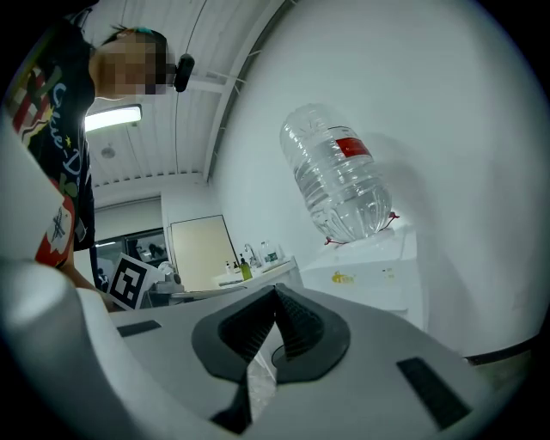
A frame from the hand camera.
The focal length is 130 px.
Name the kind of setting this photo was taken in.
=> An indoor room with white walls
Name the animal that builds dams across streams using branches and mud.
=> The beaver
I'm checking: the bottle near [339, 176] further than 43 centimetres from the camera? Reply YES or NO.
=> NO.
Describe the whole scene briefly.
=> A wide-angle view looks past a dark gripper into a white-walled room with a lit ceiling lamp. A large clear water jug with a red label sits tilted on a white stand, and a person in a dark patterned shirt leans in at the left. In the background there is a counter with a faucet and some bottles.
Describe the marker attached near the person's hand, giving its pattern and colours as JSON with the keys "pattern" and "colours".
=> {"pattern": "blocky square marker", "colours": ["black", "white"]}
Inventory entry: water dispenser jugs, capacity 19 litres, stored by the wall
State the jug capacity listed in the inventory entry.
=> 19 litres
